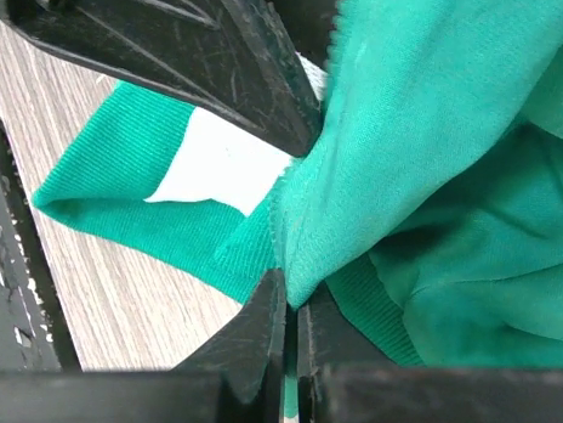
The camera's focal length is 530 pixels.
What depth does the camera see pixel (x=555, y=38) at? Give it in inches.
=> 4.1 inches, roughly.
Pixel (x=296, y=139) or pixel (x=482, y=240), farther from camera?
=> That would be pixel (x=482, y=240).
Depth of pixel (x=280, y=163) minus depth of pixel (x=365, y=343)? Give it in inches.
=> Roughly 6.1 inches.
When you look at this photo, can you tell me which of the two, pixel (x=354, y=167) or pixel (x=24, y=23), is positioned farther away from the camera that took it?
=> Farther: pixel (x=24, y=23)
